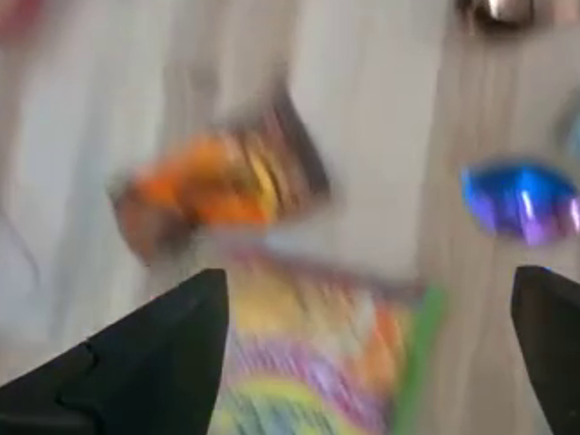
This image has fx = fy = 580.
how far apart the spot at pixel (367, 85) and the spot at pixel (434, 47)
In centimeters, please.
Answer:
It's about 4.6 centimeters.
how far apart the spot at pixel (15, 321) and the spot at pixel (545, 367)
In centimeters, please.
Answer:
It's about 35.4 centimeters.
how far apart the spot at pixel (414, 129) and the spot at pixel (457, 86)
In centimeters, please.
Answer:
It's about 3.6 centimeters.
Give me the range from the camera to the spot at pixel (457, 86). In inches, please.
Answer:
I'd estimate 13.3 inches.
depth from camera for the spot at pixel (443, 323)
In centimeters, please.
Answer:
Depth: 32.9 centimeters.
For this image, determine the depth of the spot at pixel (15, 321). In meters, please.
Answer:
It's 0.373 meters away.
